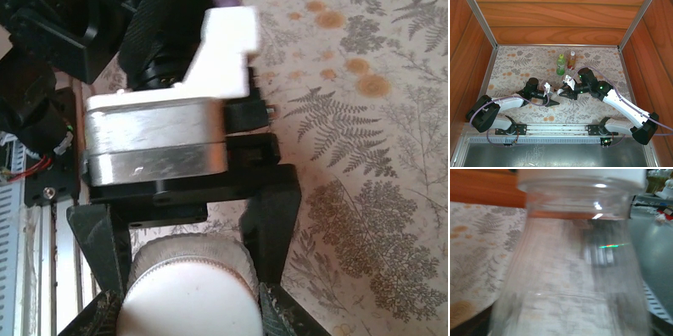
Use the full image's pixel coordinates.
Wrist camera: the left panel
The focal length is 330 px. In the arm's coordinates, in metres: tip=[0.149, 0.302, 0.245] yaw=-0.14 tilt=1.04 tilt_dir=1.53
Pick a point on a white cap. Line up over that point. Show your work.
White cap: pixel (189, 330)
Where the gripper would land: (188, 303)
Error right in the picture ≈ 0.001 m
Error up in the picture ≈ -0.008 m
Picture right, in the arm's axes = (cos(yaw), sin(yaw)) = (cos(-0.14), sin(-0.14)) = (0.990, -0.140)
Picture up, in the arm's axes = (-sin(yaw), cos(yaw)) = (0.140, 0.990)
Move = error right × picture right + error up × picture up = 0.001 × (0.990, -0.140) + (-0.008) × (0.140, 0.990) = (0.000, -0.008) m
New position = tip + move = (0.149, 0.302) + (0.000, -0.008) = (0.149, 0.294) m
Distance to move = √(0.000² + (-0.008)²) = 0.008 m
Lined up already (within 0.02 m)? 0.008 < 0.02, so yes
